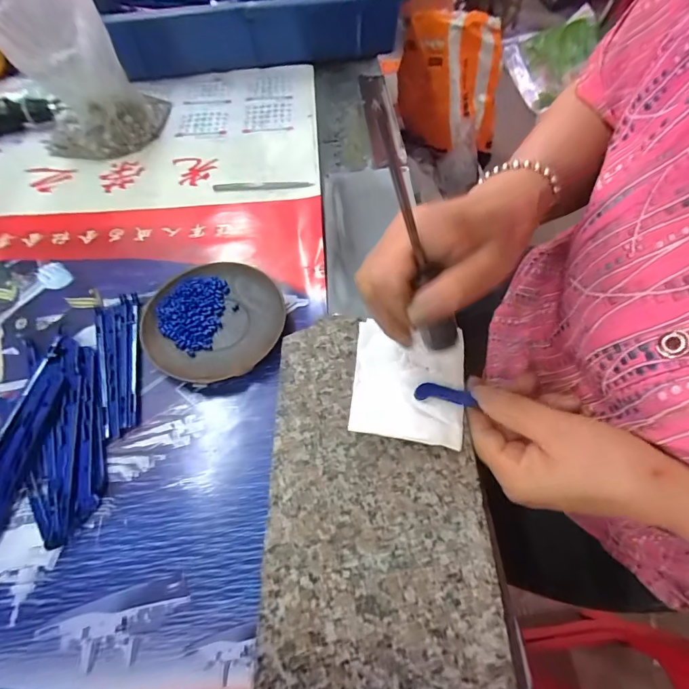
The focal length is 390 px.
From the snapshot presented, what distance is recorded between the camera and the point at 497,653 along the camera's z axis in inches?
8.07

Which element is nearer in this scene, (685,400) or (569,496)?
(685,400)

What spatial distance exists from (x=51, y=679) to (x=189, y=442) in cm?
14.3

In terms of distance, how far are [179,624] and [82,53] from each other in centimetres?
51.7

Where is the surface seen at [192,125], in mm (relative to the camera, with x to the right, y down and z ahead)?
(-191, -275, 495)

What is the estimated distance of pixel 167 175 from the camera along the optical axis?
441 millimetres

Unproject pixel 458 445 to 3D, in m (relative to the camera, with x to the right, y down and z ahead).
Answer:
(0.073, 0.065, 0.254)

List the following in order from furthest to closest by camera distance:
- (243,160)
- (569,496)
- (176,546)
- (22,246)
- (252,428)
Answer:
1. (243,160)
2. (22,246)
3. (252,428)
4. (176,546)
5. (569,496)

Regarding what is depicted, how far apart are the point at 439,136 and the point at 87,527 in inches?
54.23

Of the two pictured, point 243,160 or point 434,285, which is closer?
point 434,285

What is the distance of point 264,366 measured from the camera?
31.7 cm

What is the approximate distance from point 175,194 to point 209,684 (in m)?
0.422

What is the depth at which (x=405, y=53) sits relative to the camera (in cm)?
125.8

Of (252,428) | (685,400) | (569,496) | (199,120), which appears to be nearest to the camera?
(685,400)

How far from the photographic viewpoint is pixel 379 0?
51.0 centimetres

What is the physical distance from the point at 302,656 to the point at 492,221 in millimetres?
255

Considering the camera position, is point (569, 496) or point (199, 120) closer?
point (569, 496)

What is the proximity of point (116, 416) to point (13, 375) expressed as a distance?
0.339ft

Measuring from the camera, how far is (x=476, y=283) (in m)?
0.214

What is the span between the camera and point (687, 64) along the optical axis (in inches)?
8.22

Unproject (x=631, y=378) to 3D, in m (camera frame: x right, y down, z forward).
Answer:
(0.164, 0.020, 0.225)

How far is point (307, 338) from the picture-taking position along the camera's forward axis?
30.4cm

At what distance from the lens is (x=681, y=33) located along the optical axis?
205mm
